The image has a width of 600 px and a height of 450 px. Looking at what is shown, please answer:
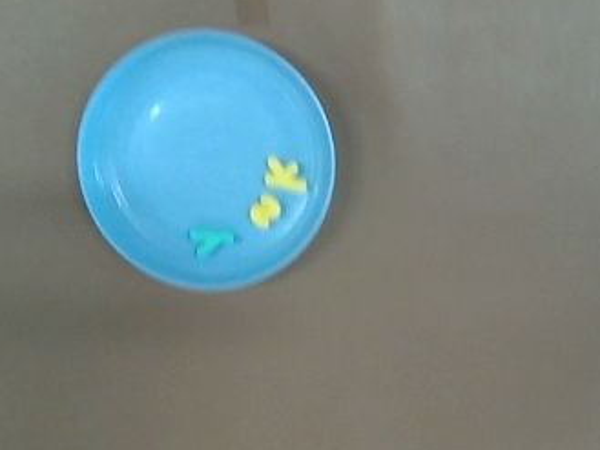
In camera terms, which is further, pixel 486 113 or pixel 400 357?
pixel 400 357

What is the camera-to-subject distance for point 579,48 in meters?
0.540

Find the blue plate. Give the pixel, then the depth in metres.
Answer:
(206, 157), 0.563 metres

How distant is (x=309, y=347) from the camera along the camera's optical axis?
23.44 inches

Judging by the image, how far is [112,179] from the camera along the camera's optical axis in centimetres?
56.4

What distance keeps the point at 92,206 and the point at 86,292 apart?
82 millimetres

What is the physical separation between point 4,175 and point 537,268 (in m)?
0.440

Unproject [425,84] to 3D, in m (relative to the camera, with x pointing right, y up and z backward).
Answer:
(0.099, 0.110, -0.550)

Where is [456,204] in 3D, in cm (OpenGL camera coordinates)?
(12.7, 1.6, -56.8)

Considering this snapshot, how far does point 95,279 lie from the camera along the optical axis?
591 millimetres

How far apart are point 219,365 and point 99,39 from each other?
0.281m

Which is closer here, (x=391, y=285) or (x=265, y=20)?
(x=265, y=20)

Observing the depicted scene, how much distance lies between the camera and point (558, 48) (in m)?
0.541

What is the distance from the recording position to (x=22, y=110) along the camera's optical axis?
0.566 m

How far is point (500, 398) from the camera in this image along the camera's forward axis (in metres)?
0.598

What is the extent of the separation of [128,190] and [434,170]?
245 mm

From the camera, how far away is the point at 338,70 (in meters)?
0.551
